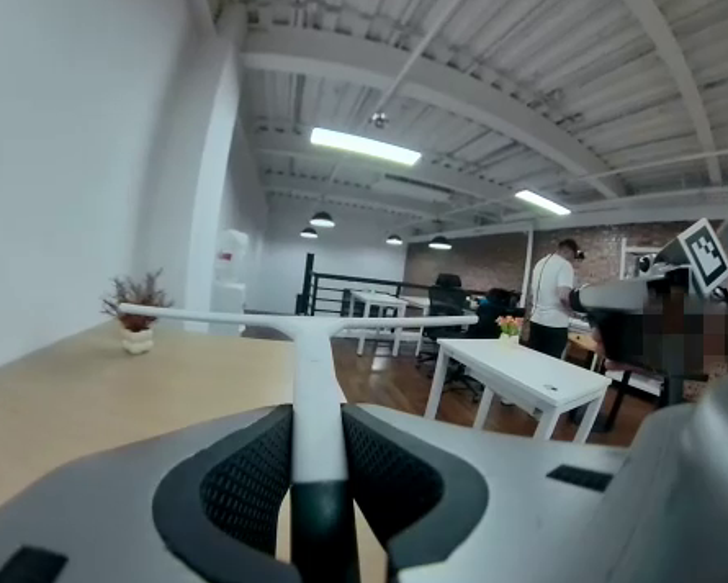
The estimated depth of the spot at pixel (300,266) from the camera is 5.22 metres.
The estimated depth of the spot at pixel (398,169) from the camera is 3.70 metres.
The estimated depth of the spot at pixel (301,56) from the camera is 1.32 metres.
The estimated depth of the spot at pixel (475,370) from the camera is 1.26 metres.
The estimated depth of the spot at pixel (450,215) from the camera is 5.56 metres.
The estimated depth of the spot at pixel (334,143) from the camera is 2.28 metres.
